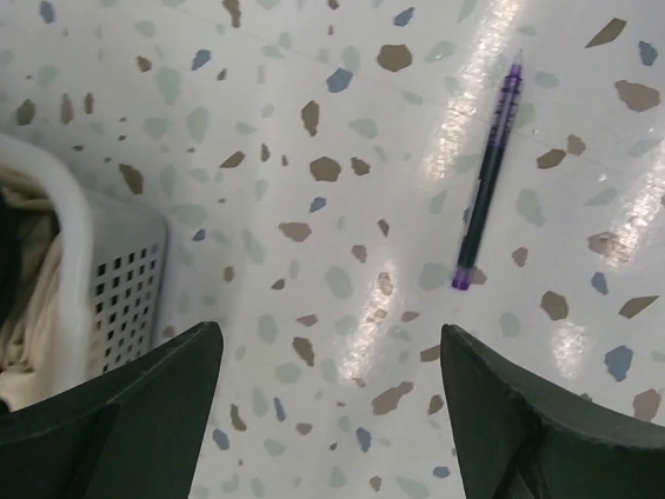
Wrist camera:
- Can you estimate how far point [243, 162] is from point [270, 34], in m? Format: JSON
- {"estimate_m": 0.076}
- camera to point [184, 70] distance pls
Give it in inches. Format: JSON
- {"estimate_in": 11.4}
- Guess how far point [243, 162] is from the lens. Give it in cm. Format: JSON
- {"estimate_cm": 28.4}
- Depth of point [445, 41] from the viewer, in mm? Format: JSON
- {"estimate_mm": 236}
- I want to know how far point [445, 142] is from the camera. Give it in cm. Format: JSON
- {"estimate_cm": 24.2}
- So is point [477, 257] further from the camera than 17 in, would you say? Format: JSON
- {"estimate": false}
